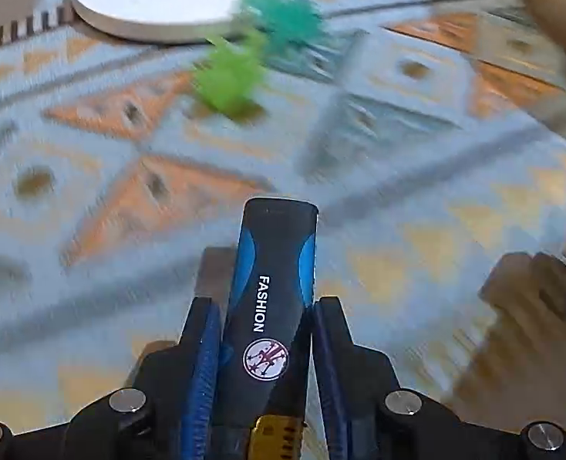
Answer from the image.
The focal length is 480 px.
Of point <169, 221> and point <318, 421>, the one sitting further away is point <169, 221>.
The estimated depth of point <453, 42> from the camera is twenty-six centimetres.
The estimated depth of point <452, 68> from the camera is twenty-five centimetres.
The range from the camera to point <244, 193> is eighteen centimetres.
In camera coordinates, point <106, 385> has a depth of fourteen centimetres.
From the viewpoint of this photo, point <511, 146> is twenty-one centimetres away.
